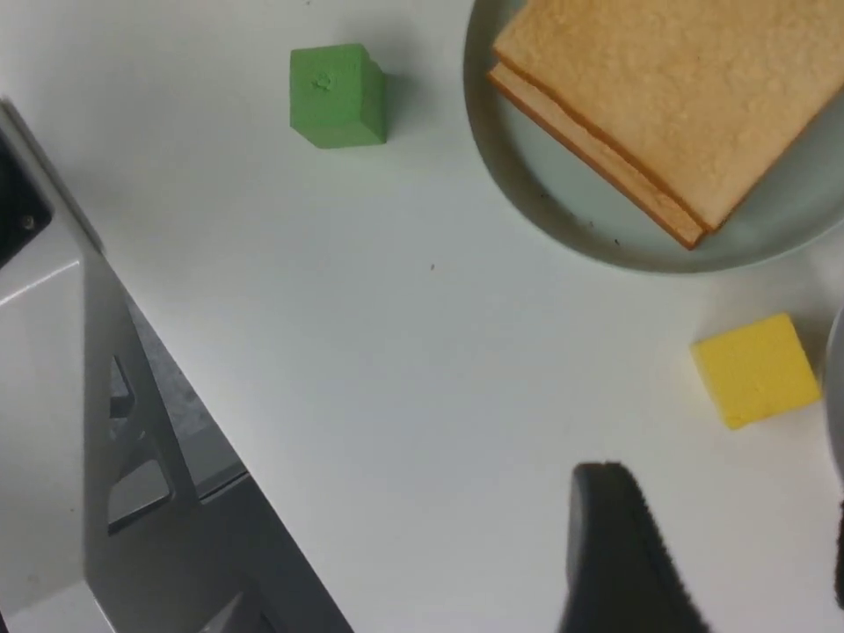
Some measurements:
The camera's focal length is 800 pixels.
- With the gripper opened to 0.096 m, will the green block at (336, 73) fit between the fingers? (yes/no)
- Yes
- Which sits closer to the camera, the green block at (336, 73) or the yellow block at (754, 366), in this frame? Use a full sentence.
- Measured from the camera, the closer of the green block at (336, 73) and the yellow block at (754, 366) is the yellow block.
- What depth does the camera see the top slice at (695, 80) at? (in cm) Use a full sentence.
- The top slice at (695, 80) appears at a camera distance of 30.2 cm.
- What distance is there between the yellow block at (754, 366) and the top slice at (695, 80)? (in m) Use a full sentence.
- Between the yellow block at (754, 366) and the top slice at (695, 80), the distance is 0.110 m.
